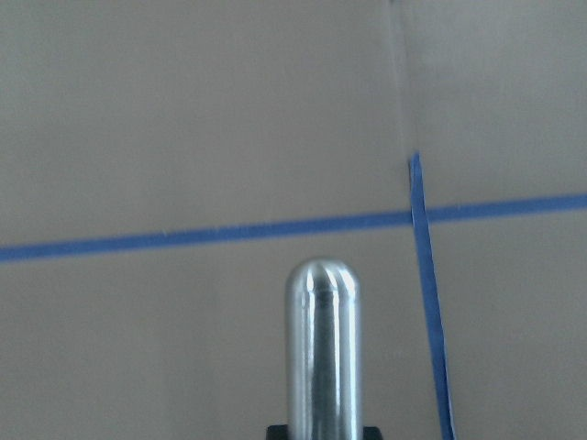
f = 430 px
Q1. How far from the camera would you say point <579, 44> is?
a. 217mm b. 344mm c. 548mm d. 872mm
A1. b

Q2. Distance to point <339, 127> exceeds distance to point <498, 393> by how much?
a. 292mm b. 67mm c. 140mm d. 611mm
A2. b

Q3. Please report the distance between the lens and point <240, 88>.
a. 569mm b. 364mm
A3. b

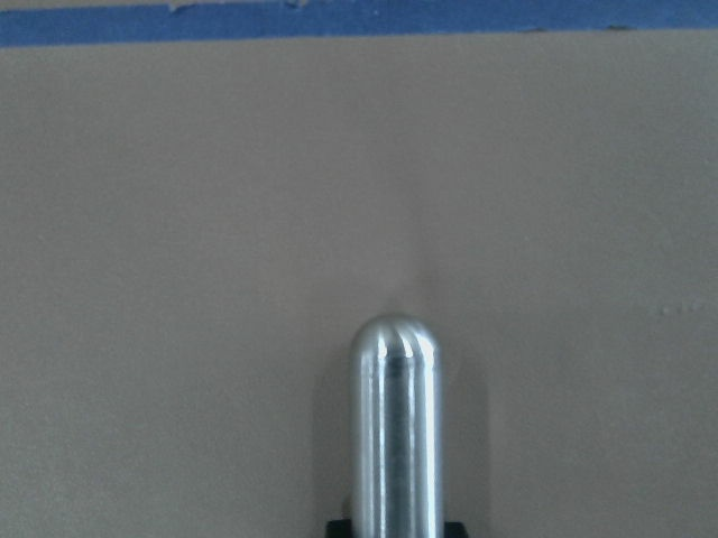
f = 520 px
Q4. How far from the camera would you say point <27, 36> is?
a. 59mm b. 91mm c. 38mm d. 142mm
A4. d

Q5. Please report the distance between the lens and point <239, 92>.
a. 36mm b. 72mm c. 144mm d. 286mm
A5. c

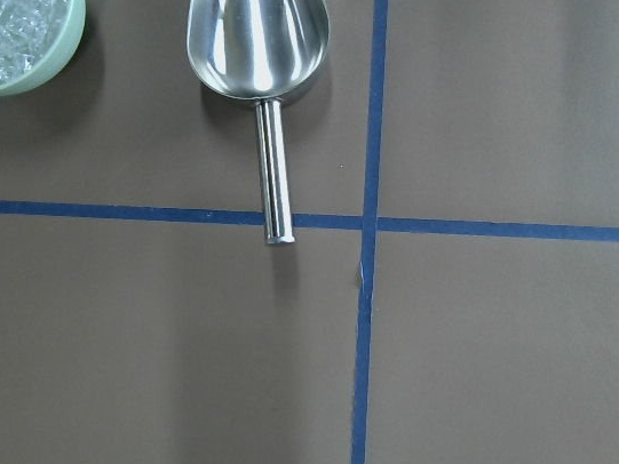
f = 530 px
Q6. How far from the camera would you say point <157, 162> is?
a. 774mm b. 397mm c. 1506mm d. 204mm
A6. b

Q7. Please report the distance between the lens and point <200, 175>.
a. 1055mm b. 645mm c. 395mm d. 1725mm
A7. c

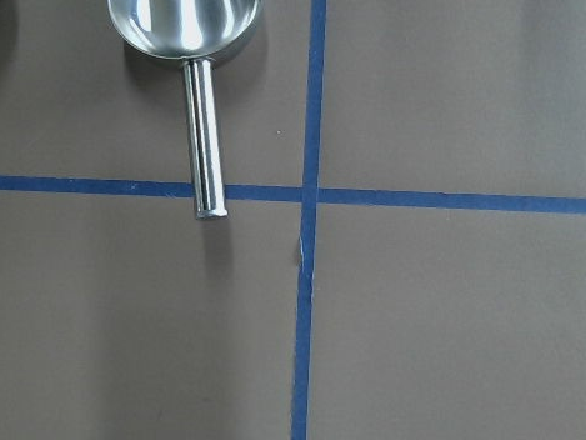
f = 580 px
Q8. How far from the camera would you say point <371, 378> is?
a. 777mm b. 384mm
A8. b

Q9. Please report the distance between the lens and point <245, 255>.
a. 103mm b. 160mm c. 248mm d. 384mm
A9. d

